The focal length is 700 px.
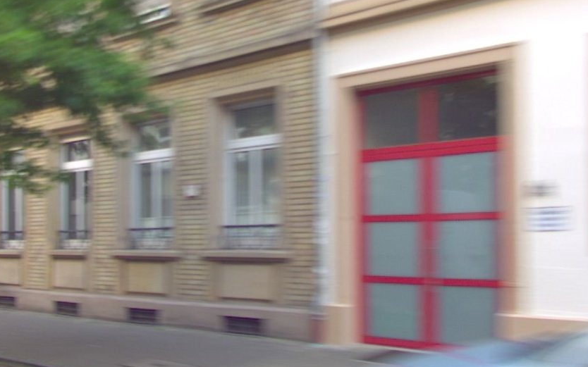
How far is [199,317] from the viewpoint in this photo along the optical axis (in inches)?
406

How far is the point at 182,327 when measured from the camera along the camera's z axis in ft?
34.4

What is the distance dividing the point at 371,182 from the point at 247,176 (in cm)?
238

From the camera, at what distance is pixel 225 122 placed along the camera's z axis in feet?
34.7

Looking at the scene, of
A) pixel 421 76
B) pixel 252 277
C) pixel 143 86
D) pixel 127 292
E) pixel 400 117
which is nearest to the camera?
pixel 143 86

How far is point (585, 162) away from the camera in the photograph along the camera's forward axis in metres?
7.46

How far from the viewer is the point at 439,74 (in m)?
8.43

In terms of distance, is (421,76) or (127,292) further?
(127,292)

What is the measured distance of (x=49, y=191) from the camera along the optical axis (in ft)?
34.5

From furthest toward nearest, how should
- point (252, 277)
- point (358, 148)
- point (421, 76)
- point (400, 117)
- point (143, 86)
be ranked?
point (400, 117) → point (252, 277) → point (358, 148) → point (421, 76) → point (143, 86)

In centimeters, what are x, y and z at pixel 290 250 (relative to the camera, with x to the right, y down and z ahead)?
(-7, 88, 949)

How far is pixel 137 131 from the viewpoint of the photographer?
1184 centimetres

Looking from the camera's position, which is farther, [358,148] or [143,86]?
[358,148]

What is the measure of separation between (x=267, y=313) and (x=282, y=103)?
278cm

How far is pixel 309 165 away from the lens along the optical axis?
9.44 m

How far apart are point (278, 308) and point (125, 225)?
11.4 feet

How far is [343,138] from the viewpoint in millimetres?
9128

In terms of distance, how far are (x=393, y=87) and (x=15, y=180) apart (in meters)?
5.46

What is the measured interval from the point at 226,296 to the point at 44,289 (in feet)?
14.6

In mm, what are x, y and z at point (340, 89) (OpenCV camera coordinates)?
(573, -1162, 9205)

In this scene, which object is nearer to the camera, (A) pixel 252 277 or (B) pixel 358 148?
(B) pixel 358 148

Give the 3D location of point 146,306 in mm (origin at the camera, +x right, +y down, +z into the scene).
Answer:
(-2373, 1915, 11013)

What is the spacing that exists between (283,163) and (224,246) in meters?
1.63
